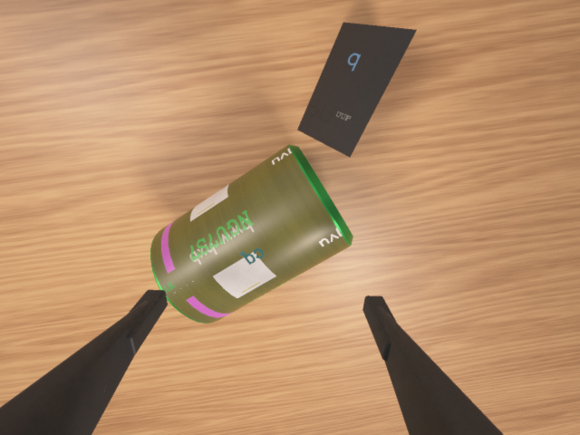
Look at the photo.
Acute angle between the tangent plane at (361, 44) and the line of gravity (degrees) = 37
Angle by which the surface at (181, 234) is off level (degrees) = 60
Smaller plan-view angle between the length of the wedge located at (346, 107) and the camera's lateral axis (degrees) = 66
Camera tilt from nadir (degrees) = 25
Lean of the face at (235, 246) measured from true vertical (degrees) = 68
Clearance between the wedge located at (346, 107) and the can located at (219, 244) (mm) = 12
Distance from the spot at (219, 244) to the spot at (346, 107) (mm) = 109
